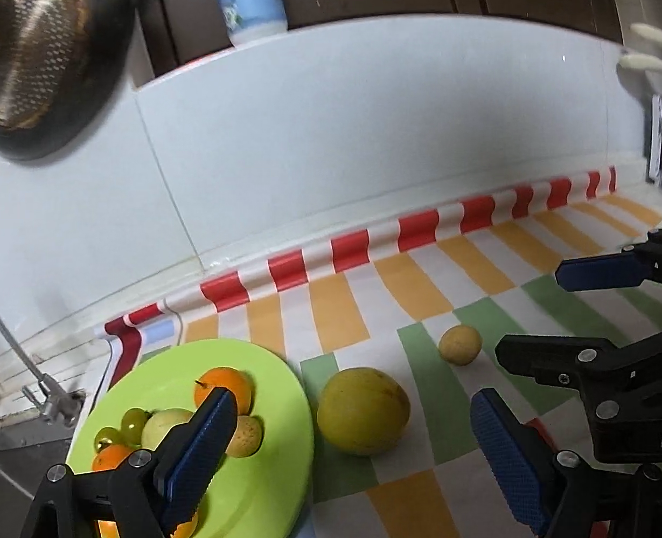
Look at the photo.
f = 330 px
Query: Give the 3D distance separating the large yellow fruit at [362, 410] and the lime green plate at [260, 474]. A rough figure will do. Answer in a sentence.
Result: My estimate is 8 cm.
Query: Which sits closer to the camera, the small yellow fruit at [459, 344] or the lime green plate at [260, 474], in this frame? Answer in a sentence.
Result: The lime green plate is the nearer one.
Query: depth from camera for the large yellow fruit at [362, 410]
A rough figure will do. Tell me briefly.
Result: Roughly 15 cm.
